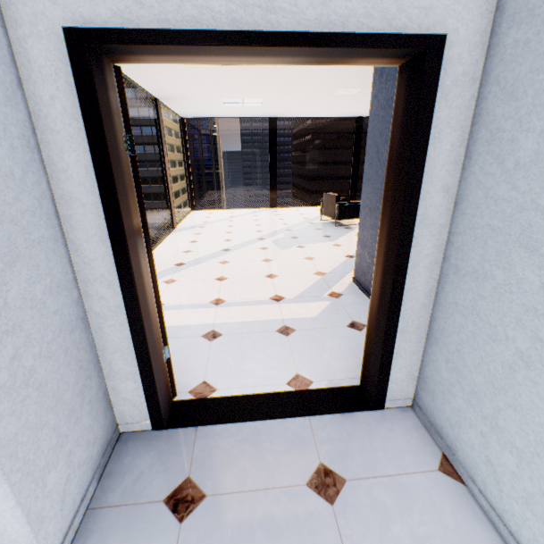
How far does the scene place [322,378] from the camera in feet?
7.53

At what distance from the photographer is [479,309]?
1407 mm

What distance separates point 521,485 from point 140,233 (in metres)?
2.16

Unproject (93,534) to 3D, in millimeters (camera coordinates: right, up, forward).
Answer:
(-843, -1239, 1344)

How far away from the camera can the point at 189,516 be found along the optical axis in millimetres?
1409

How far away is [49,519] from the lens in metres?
1.20

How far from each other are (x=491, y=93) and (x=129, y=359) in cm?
228

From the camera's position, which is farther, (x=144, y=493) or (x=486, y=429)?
(x=144, y=493)

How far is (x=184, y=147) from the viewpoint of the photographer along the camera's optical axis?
9525 millimetres

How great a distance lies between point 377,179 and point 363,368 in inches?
83.9

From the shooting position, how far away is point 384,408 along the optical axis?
2.01 m

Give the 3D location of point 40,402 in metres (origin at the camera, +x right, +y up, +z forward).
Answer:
(-0.96, -0.54, 1.18)

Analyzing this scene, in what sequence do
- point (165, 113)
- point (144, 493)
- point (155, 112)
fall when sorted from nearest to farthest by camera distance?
point (144, 493)
point (155, 112)
point (165, 113)

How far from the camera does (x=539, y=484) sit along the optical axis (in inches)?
45.5

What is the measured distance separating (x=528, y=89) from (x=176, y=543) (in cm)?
243

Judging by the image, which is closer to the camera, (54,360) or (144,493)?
(54,360)

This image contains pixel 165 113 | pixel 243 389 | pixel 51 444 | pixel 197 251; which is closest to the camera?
pixel 51 444

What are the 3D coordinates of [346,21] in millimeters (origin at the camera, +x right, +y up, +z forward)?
(312, 1052, 1203)

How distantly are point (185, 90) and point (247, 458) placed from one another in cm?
655

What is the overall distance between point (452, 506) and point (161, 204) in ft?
234

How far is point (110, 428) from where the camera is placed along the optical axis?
1747 mm

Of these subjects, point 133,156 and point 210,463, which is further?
point 210,463

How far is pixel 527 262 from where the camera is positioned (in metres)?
1.16
